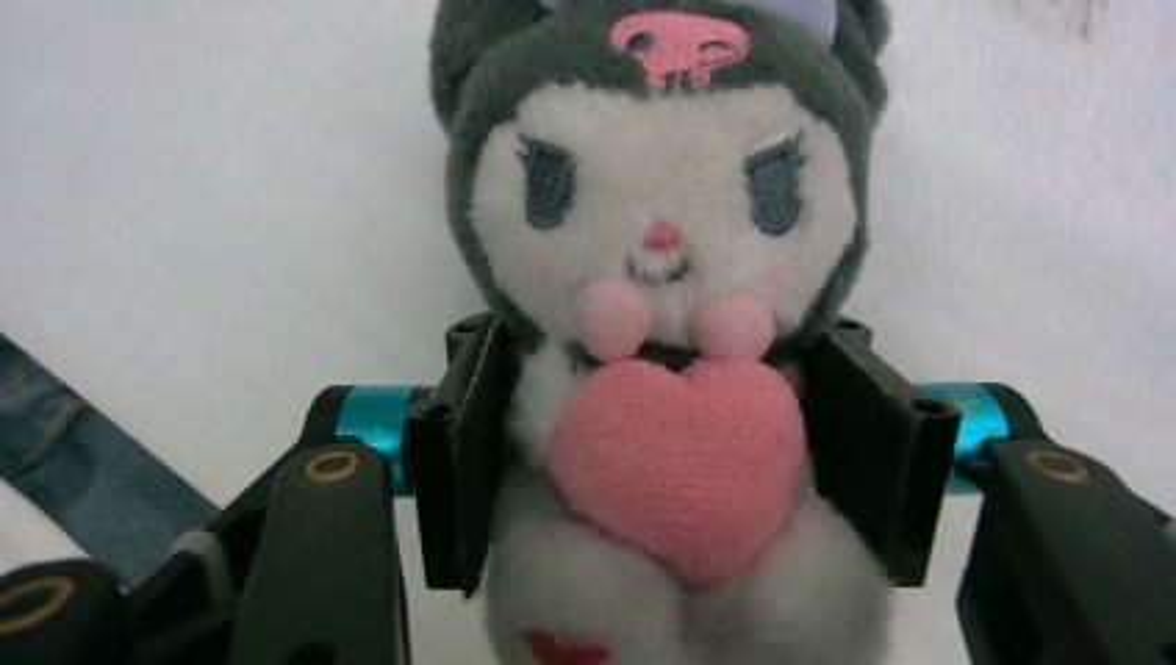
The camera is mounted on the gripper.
Q: Estimate the pink heart located at (675, 461)'s real width, not how big it looks in the image. Tell me briefly.
A: My estimate is 0.028 m.
Q: If I'm looking through this camera, how far away is the pink heart located at (675, 461)? Tell me briefly.
A: About 0.068 m.
Q: The plush toy is how far from the camera? Tell me briefly.
A: I'd say 0.072 m.
